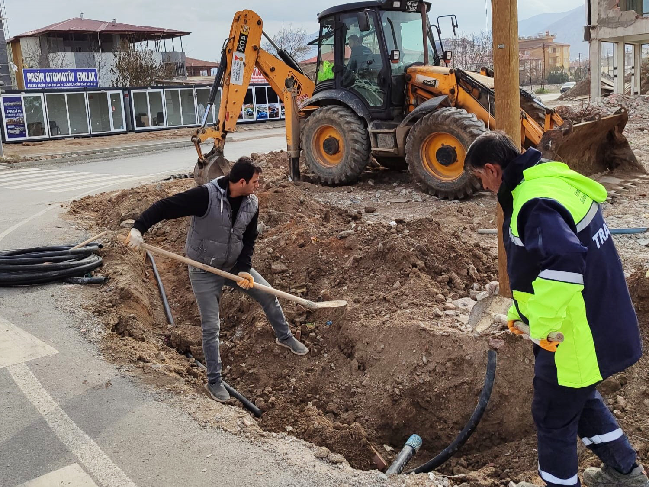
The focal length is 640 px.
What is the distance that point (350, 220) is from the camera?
9900mm

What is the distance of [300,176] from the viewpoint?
13561 millimetres

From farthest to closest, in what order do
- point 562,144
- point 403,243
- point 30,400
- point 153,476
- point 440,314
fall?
1. point 562,144
2. point 403,243
3. point 440,314
4. point 30,400
5. point 153,476

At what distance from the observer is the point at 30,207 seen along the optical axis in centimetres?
1240

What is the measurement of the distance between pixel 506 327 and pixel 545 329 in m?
2.28

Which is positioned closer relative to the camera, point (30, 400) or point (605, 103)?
point (30, 400)

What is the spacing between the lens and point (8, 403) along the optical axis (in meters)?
4.50

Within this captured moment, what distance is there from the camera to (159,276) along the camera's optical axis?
7873mm

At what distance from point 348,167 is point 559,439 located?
932 centimetres

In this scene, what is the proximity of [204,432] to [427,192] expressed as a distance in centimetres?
786

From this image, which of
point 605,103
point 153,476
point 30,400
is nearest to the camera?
point 153,476

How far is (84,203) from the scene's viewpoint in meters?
12.1

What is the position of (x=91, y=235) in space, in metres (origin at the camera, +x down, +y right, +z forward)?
(-0.12, -3.49, 9.47)

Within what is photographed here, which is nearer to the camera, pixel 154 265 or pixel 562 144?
pixel 154 265

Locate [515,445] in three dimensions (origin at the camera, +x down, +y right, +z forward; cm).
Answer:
(137, 130, 439)

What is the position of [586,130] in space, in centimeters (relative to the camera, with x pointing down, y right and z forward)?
(-182, 421, 1041)

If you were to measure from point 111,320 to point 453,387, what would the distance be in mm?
3249

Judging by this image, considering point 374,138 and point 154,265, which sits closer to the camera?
point 154,265

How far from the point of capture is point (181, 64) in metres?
52.9

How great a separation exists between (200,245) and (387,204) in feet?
20.2

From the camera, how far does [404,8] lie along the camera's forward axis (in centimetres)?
1151

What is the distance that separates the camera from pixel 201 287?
5.27 m

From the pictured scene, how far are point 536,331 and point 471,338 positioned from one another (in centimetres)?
214
